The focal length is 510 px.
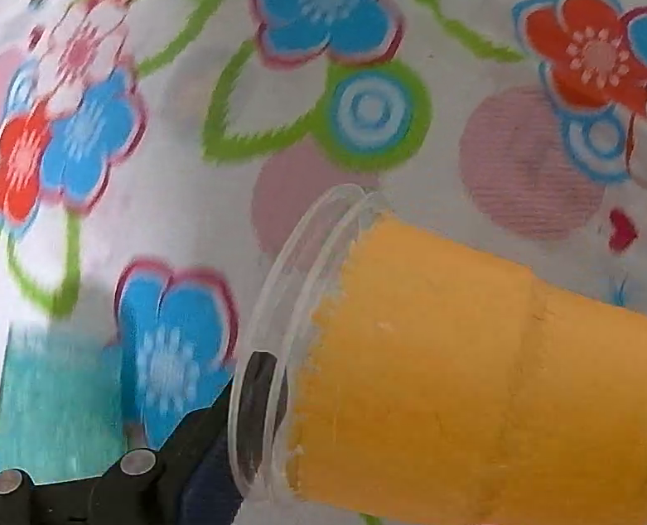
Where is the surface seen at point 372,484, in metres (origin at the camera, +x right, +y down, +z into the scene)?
(0.007, 0.037, 0.080)

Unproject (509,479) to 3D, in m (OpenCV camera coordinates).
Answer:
(0.029, 0.037, 0.076)

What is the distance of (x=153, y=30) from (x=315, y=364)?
22.6 centimetres

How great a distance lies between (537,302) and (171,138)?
0.617 ft

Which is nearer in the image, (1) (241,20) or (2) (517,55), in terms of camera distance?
(2) (517,55)

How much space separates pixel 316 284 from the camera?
8.5 cm

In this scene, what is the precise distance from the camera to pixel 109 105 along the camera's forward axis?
9.32 inches

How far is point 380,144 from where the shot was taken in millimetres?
199

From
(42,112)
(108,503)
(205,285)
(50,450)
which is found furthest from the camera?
(42,112)

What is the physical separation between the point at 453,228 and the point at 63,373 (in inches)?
6.26

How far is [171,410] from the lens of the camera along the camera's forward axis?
0.21 metres

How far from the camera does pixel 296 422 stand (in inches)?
3.17

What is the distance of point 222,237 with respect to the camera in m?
0.21

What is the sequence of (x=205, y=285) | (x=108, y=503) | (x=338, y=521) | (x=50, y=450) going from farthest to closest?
(x=205, y=285) > (x=338, y=521) > (x=50, y=450) > (x=108, y=503)

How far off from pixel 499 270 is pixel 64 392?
160 millimetres

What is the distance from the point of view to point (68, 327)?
226 millimetres

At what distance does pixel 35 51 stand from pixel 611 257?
0.33 metres

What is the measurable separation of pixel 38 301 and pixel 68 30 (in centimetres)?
15.4

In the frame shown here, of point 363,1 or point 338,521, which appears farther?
point 363,1

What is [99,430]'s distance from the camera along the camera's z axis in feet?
0.58

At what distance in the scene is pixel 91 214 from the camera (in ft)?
0.76

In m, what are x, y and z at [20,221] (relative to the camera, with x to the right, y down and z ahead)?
(-0.169, -0.017, 0.243)
